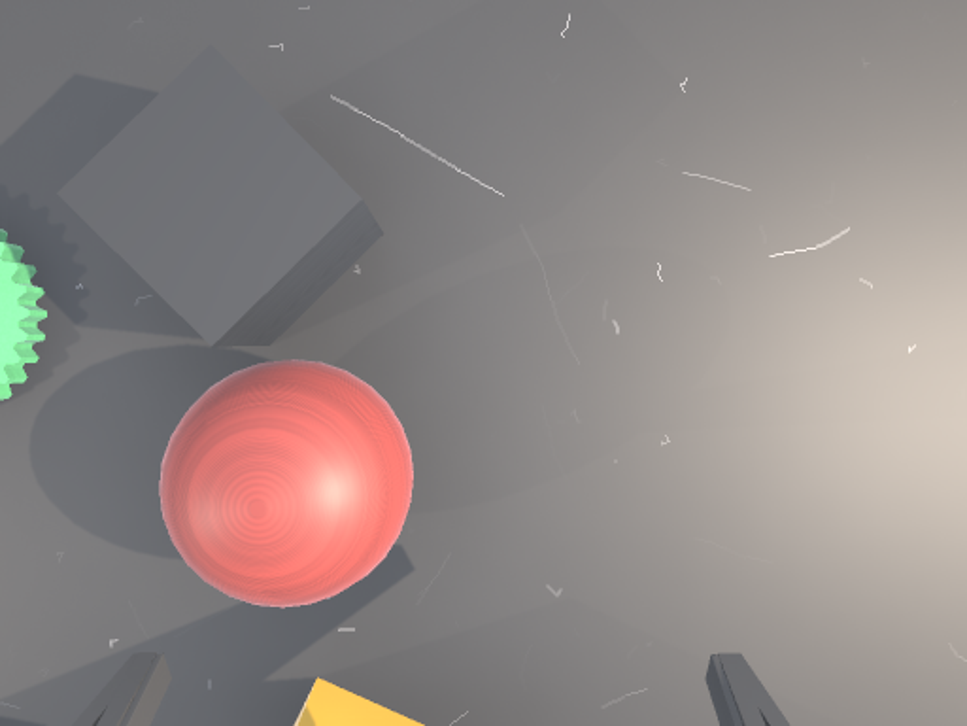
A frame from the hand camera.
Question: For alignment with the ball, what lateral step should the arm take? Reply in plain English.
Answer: 3.0 cm to the left, more or less.

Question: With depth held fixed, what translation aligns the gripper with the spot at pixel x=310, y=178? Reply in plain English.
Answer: Shift 2.8 cm to the left and 7.7 cm up.

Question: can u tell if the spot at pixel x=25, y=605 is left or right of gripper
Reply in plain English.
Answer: Going by the photo, left.

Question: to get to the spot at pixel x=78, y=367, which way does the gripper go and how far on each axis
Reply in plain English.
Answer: 10.3 cm to the left, 2.2 cm up and 7.6 cm forward.

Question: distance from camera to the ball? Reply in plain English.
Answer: The camera is 13.0 cm from the ball.

